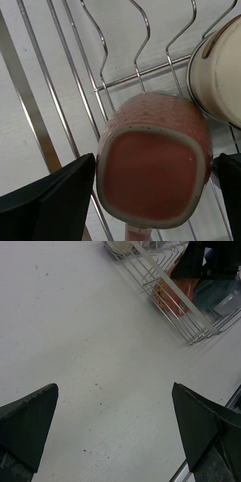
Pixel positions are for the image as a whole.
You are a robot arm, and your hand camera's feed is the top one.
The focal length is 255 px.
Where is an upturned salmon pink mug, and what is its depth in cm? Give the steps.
Pixel: (153, 170)
Endpoints: (97, 157), (211, 162)
Size in pixels = √((211 - 97)² + (162 - 157)²) = 114 px
True size ≈ 5.4 cm
Distance from the camera = focal length · true size / size in pixels = 255 · 5.4 / 114 = 12.1 cm
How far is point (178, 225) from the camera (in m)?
0.121
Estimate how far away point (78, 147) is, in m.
0.256
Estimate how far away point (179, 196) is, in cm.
11.7
